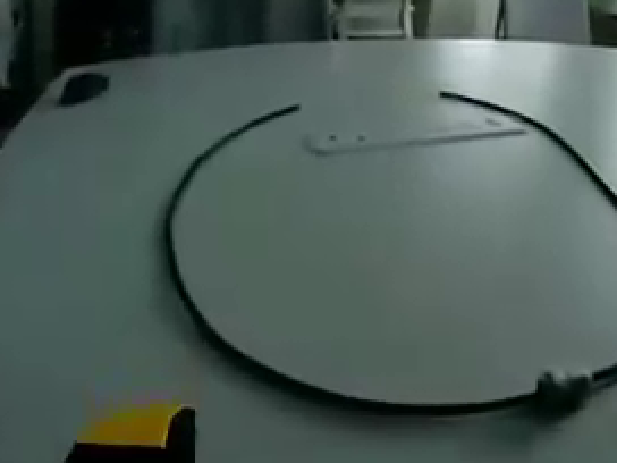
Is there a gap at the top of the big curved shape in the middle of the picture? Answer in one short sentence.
Yes, its two ends do not meet at the top.
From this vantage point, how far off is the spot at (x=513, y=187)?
Roughly 18.3 inches
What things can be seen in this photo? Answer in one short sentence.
A black cable with a small fitting on it, a thin pale bar and a small dark rounded object are on a light table, with part of a gripper at the edge.
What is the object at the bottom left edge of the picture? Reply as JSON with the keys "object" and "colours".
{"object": "gripper finger", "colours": ["yellow", "black"]}
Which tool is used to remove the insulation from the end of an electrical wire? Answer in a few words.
A wire stripper
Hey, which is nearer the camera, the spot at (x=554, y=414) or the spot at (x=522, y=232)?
The spot at (x=554, y=414)
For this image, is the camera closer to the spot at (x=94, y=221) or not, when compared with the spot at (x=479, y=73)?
Yes
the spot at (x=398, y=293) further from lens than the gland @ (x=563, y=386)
Yes
